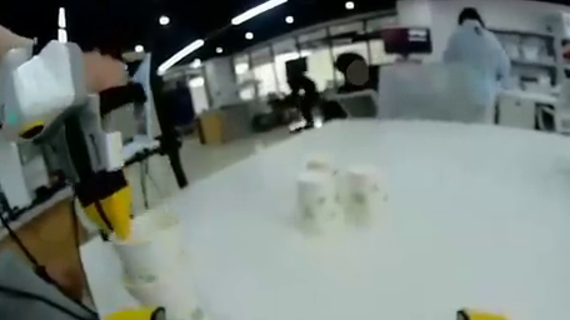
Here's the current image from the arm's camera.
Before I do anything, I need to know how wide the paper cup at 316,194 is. 5.4 centimetres
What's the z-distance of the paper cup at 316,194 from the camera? 35.9 centimetres
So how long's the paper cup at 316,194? 8.3 centimetres
